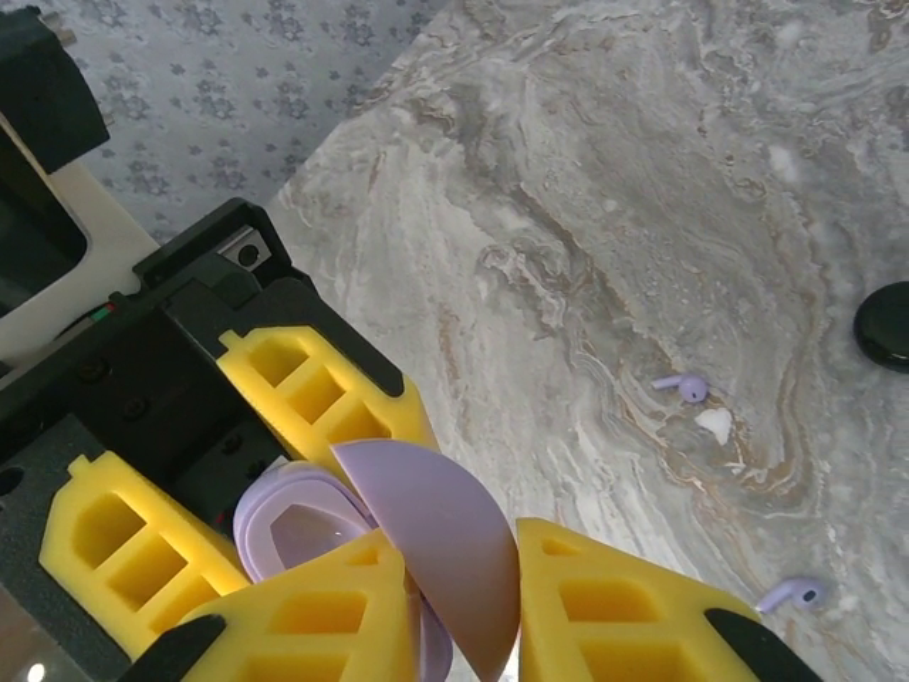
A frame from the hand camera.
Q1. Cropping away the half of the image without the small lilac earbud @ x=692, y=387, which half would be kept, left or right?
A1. right

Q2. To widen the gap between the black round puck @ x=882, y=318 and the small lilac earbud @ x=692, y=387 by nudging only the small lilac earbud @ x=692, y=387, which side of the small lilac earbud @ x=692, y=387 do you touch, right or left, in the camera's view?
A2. right

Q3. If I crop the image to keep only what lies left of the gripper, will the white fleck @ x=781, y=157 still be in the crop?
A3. no

